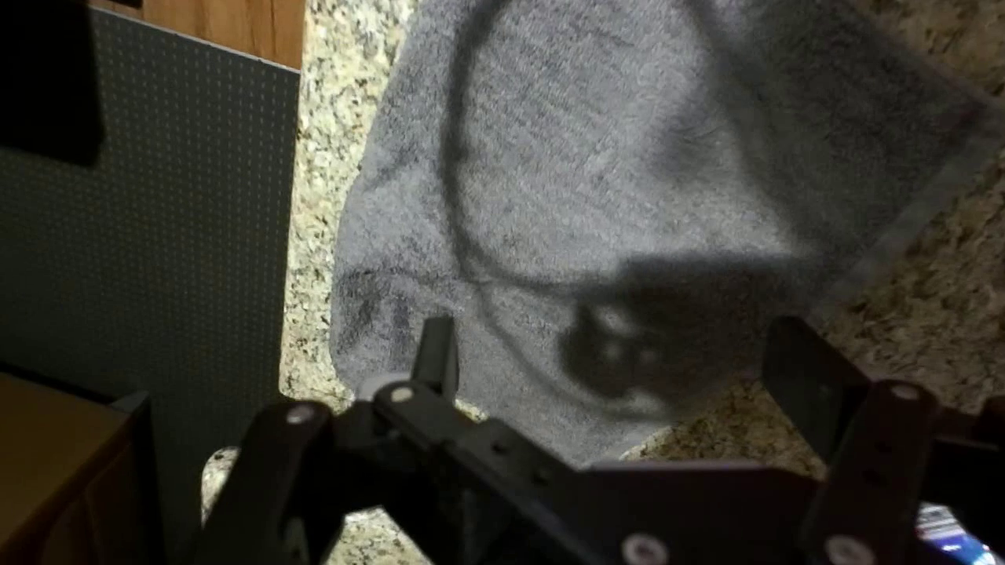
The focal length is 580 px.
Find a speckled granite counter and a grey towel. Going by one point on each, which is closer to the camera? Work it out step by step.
Speckled granite counter: pixel (322, 180), depth ≈ 40.7 cm
Grey towel: pixel (597, 157), depth ≈ 36.4 cm
Compare the depths: 36.4 < 40.7
Closer: grey towel
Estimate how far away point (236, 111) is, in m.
1.293
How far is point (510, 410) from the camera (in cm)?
48.8
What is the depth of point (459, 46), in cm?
34.5
